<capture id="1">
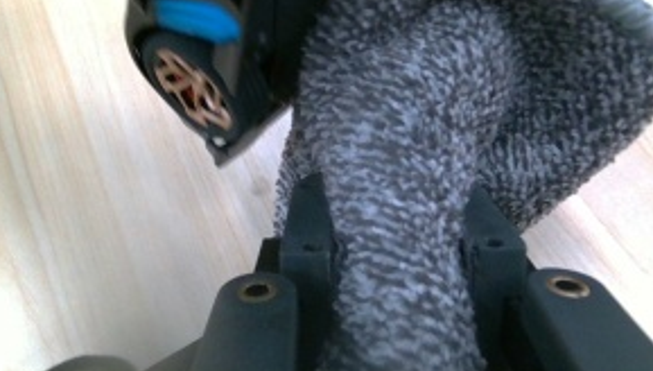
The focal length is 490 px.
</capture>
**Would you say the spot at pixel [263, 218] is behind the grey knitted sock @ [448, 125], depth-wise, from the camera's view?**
Yes

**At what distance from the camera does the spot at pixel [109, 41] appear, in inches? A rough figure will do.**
7

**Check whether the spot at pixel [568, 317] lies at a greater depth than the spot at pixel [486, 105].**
No

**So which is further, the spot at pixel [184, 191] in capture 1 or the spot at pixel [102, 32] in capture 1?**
spot at pixel [102, 32] in capture 1

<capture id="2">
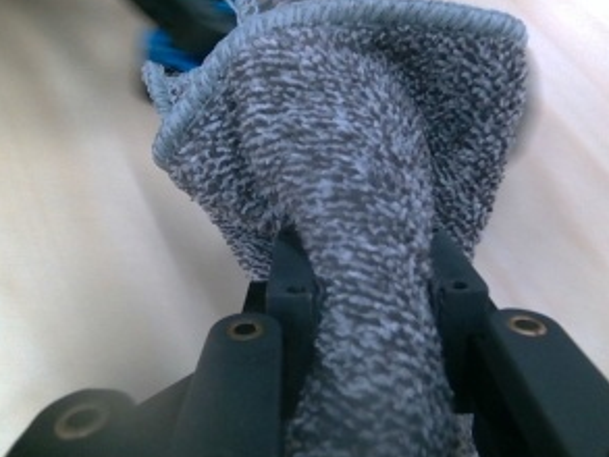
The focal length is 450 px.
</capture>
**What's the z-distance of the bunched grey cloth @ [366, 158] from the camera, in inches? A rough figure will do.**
3

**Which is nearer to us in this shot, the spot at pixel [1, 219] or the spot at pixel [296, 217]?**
spot at pixel [296, 217]

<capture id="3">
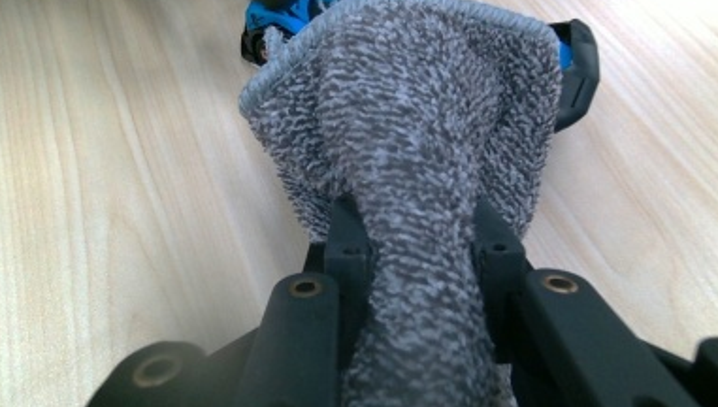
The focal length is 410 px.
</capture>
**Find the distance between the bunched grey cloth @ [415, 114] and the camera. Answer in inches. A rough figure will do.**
3

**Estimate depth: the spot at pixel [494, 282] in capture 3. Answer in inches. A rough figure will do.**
3

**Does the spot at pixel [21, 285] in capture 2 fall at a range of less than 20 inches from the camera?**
Yes

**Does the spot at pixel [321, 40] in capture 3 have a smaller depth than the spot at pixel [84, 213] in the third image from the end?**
Yes

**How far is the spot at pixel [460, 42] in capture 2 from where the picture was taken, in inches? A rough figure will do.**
3

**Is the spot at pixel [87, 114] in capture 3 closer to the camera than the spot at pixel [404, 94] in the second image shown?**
No

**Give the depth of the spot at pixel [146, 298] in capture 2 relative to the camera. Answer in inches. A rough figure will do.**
6

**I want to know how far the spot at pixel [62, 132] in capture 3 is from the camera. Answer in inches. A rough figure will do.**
7

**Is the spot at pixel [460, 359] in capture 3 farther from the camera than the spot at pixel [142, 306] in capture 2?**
No

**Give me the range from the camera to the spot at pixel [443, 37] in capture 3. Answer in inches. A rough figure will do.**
4

